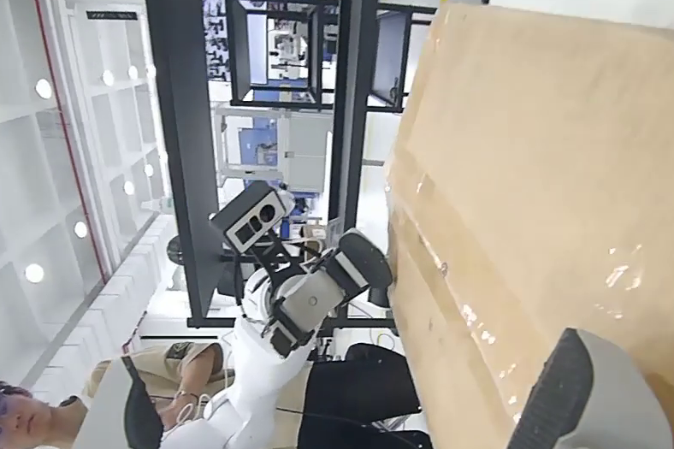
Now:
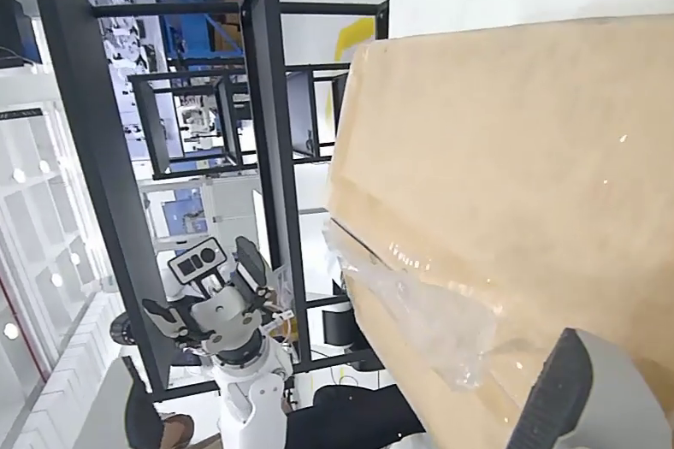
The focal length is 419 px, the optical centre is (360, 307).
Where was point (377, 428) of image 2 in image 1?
[401, 396]
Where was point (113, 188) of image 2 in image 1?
[184, 111]
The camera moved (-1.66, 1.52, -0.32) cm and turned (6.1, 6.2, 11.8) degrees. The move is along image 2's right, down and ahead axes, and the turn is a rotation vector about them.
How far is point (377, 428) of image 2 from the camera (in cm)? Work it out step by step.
Same point in image 1: (401, 396)
Lens distortion: small
Without the rotation = (401, 396) rotated by (-6.1, -6.2, -11.8) degrees = (379, 437)
Shift in y = 437 - 428 = 9 px, too small to triangulate
Depth by eye ≈ 111.0 cm
